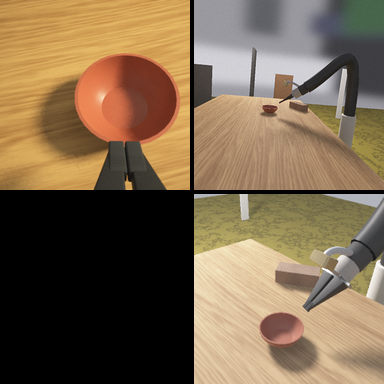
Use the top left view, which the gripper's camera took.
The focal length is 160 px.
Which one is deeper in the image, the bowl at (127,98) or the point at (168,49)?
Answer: I think the point at (168,49).
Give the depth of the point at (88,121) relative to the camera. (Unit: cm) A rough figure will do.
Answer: Approximately 15 cm.
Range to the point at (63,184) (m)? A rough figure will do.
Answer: It's roughly 0.15 m from the lens.
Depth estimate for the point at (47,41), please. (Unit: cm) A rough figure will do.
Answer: I'd say 24 cm.
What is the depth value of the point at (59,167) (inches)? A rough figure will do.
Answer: Depth: 6 in.
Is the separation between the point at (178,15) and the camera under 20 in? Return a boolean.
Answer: true
